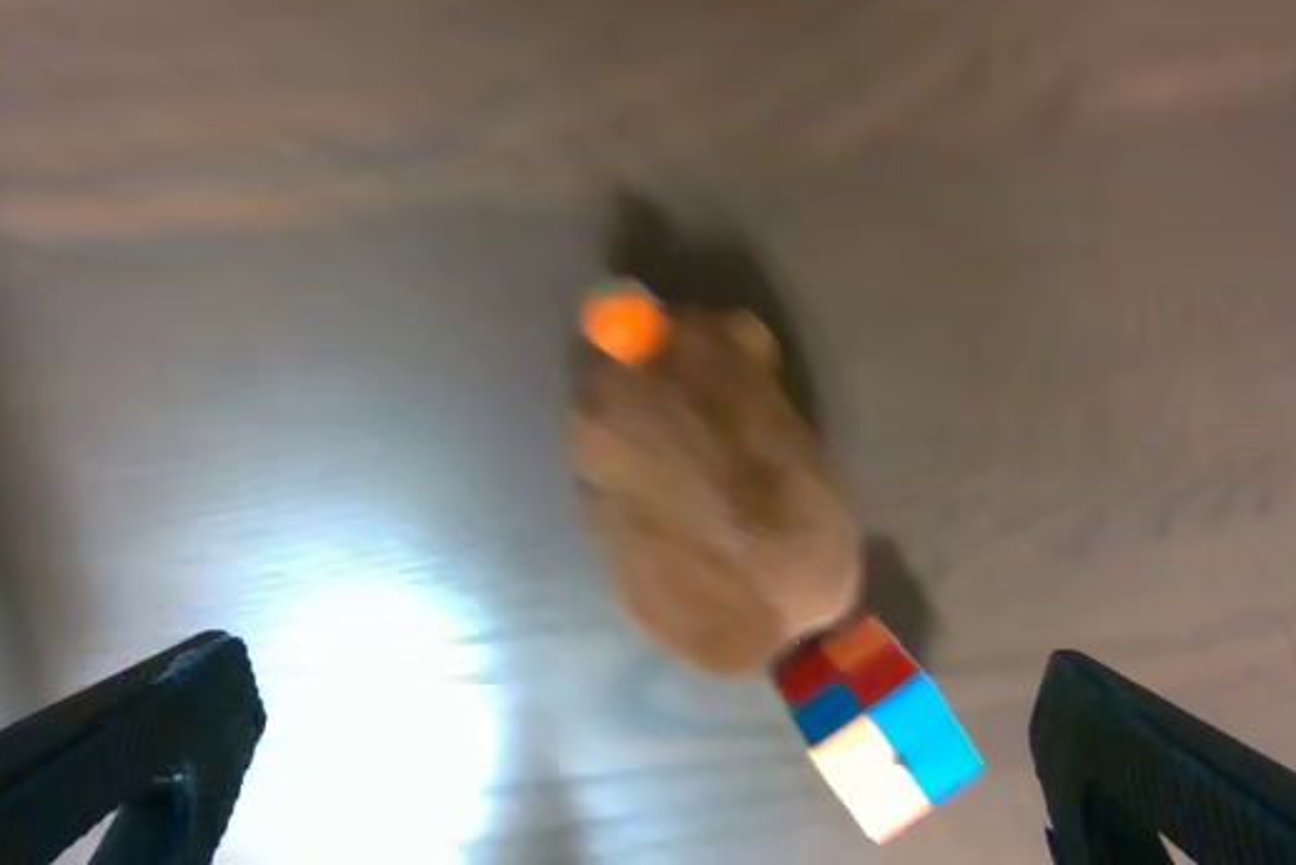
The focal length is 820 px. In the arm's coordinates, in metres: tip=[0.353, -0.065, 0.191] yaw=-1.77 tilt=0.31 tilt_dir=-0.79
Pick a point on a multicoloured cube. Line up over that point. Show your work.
Multicoloured cube: pixel (878, 718)
Going straight down, the gripper lands at: (535, 411)
Gap right in the picture ~ 0.115 m
Gap up in the picture ~ -0.102 m
Picture right, in the arm's axes = (cos(yaw), sin(yaw)) = (cos(-1.77), sin(-1.77)) = (-0.198, -0.980)
Picture up, in the arm's axes = (-sin(yaw), cos(yaw)) = (0.980, -0.198)
Move = gap right * picture right + gap up * picture up = 0.115 * (-0.198, -0.980) + (-0.102) * (0.980, -0.198) = (-0.123, -0.093) m
New position = tip + move = (0.353, -0.065) + (-0.123, -0.093) = (0.230, -0.158) m
Length of the move = sqrt((-0.123)**2 + (-0.093)**2) = 0.154 m
Lined up to begin with (within 0.02 m)? 0.154 >= 0.02, so no
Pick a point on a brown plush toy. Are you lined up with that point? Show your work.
Brown plush toy: pixel (703, 492)
Going straight down, the gripper lands at: (535, 411)
Gap right in the picture ~ 0.043 m
Gap up in the picture ~ -0.011 m
Picture right, in the arm's axes = (cos(yaw), sin(yaw)) = (cos(-1.77), sin(-1.77)) = (-0.198, -0.980)
Picture up, in the arm's axes = (-sin(yaw), cos(yaw)) = (0.980, -0.198)
Move = gap right * picture right + gap up * picture up = 0.043 * (-0.198, -0.980) + (-0.011) * (0.980, -0.198) = (-0.019, -0.040) m
New position = tip + move = (0.353, -0.065) + (-0.019, -0.040) = (0.334, -0.105) m
Length of the move = sqrt((-0.019)**2 + (-0.040)**2) = 0.044 m
Lined up (within 0.02 m)? 0.044 >= 0.02, so no
